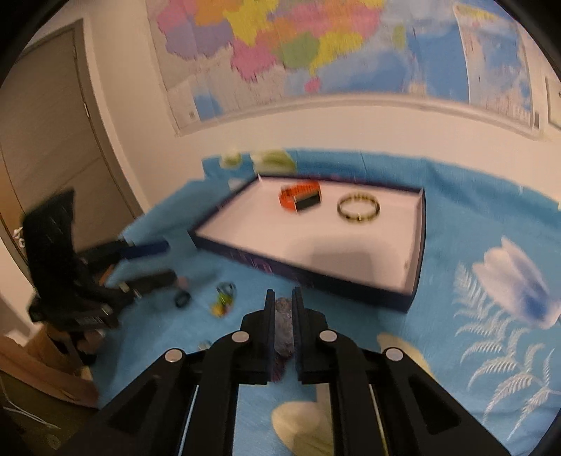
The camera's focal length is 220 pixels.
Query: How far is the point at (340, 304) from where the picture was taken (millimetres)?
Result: 190 millimetres, roughly.
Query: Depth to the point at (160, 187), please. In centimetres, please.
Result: Approximately 93.5 centimetres.
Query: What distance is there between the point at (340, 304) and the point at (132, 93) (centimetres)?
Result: They're about 105.9 centimetres apart.
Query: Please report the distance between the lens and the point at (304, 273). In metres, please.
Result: Looks like 0.199 metres.
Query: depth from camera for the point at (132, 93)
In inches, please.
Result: 22.9 inches, roughly.
